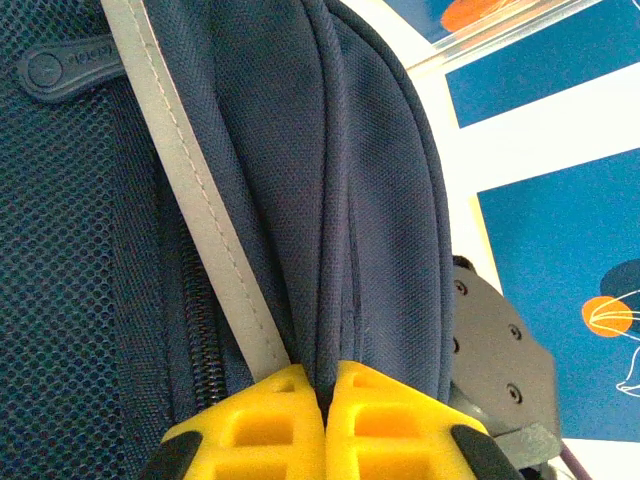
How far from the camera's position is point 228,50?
0.110 meters

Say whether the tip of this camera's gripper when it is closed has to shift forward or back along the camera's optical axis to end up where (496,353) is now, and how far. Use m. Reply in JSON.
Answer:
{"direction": "forward", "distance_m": 0.040}

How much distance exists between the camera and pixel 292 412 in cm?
7.0

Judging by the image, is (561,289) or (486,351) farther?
(561,289)

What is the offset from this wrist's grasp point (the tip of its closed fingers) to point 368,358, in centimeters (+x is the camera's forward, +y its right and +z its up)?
(0.6, 1.1, 0.5)

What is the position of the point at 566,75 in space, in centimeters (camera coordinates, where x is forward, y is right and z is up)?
(56.9, 36.0, 24.0)

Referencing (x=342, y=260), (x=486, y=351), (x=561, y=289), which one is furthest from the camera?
(x=561, y=289)

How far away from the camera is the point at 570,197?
0.584m

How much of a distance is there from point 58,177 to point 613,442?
2.540 ft

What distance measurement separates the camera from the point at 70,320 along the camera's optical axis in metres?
0.103

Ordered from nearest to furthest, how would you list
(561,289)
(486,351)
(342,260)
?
(342,260), (486,351), (561,289)

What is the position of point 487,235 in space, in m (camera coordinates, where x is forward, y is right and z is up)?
(0.651, 0.277, 0.007)

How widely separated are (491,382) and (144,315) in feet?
0.353

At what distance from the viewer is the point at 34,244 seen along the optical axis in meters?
0.105

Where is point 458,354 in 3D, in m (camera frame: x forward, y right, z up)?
(0.124, 0.044, -0.037)

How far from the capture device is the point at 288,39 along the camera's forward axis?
104 millimetres

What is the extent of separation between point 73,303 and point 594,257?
66.7 centimetres

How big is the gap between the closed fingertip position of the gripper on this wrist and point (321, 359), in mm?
17

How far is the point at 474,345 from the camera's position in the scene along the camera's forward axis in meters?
0.130

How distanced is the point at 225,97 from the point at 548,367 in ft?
0.474

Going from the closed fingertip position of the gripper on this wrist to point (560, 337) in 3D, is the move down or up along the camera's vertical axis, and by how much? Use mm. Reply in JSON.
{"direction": "down", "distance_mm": 119}

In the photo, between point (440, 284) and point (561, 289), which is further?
point (561, 289)

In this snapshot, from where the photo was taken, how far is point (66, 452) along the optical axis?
0.097 meters

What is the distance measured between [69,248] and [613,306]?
2.252 ft

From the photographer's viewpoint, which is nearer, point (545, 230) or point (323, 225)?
point (323, 225)

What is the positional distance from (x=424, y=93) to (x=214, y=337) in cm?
67.3

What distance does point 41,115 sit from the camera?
4.34 inches
